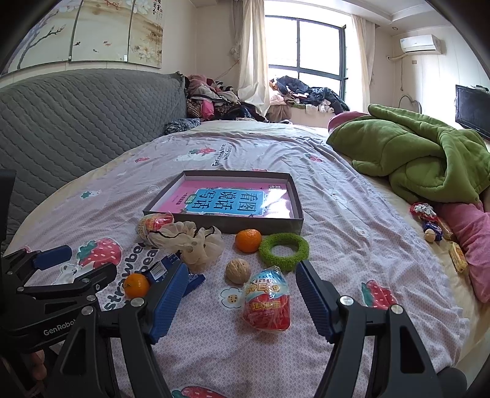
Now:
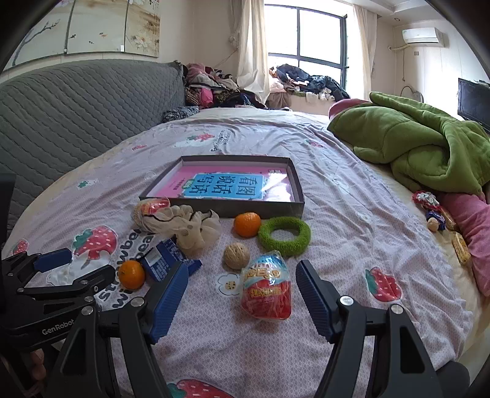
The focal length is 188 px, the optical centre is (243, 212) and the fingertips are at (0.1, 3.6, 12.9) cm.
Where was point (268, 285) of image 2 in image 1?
[268, 299]
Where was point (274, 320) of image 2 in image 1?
[274, 331]
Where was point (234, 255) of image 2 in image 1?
[236, 270]
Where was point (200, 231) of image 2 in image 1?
[203, 247]
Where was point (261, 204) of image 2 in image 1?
[262, 221]
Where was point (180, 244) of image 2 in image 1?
[184, 259]
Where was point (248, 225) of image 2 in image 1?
[249, 241]
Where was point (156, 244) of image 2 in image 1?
[161, 259]
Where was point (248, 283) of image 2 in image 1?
[250, 297]
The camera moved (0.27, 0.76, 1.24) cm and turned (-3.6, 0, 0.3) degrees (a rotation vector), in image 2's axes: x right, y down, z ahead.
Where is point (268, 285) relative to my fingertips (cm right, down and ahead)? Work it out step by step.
In image 1: (268, 299)
Lens distortion: small
With the camera's turn undone = (268, 299) rotated by (3.6, 0, -0.3) degrees = (268, 285)
Parallax in x = 268 - 268 = 0 px, too small to triangulate
Estimated depth ≈ 16.1 cm
Right of the camera ≈ 2.3 cm
Down from the camera ≈ 6.7 cm
Offset = (right, down, depth) - fingertips = (2.3, 6.7, 16.1) - (0.1, 3.6, 12.9) = (2.2, 3.1, 3.2) cm
Between the fingers? no
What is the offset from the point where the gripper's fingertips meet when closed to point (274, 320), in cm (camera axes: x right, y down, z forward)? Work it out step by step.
In image 1: (274, 331)
Lens distortion: too large to triangulate
Estimated depth ≈ 15.5 cm
Right of the camera ≈ 3.0 cm
Down from the camera ≈ 10.2 cm
Offset = (right, down, depth) - fingertips = (3.0, 10.2, 15.5) - (0.1, 3.6, 12.9) = (2.9, 6.6, 2.6) cm
Between the fingers? no
